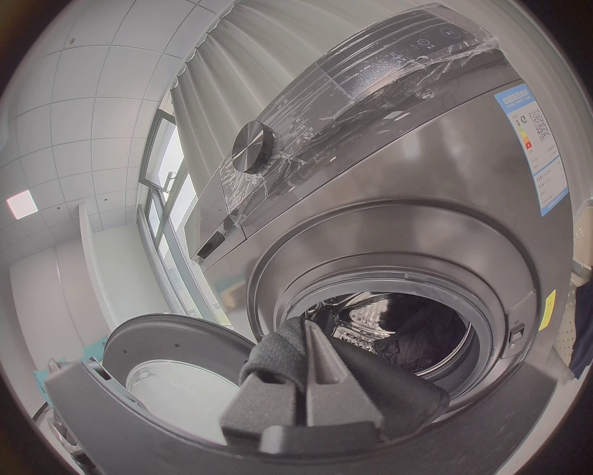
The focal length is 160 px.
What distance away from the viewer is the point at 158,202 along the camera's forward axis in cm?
222.5

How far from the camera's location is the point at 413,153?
98 millimetres

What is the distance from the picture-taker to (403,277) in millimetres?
131

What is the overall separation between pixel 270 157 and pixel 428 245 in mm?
173

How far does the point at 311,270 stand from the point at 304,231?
50mm

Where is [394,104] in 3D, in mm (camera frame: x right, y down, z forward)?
(75, -103, 91)

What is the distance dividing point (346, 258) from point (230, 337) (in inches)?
9.95

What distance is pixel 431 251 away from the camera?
0.117m

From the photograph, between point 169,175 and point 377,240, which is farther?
point 169,175

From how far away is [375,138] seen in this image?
0.354 feet

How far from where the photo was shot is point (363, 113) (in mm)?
103

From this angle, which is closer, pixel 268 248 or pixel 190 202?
pixel 268 248

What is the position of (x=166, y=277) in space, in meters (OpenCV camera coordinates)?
(-2.783, 0.857, 2.767)

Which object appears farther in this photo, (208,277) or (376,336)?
(376,336)

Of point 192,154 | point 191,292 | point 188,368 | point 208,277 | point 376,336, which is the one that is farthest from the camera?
point 191,292

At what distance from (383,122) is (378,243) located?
0.105 metres

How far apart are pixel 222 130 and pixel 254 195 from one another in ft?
3.334

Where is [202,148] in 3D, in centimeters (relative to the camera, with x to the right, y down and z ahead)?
(-70.0, -65.0, 98.0)

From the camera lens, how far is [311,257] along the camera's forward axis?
7.22 inches

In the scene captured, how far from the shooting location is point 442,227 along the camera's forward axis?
106mm

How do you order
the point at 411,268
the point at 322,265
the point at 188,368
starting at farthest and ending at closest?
the point at 188,368 > the point at 322,265 > the point at 411,268

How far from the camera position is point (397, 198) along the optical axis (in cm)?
11.6
